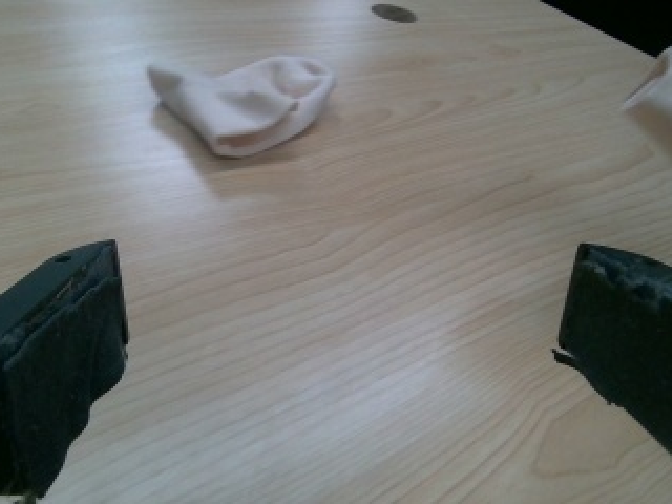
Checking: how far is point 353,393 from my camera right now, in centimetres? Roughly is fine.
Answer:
17 centimetres.
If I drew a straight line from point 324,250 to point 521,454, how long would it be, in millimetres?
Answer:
115 millimetres.
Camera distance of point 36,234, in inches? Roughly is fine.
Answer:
8 inches.
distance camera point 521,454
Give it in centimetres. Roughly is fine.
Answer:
17 centimetres.
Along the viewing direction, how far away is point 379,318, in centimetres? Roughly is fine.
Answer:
20 centimetres.
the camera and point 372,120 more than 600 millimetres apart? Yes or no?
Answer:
No.
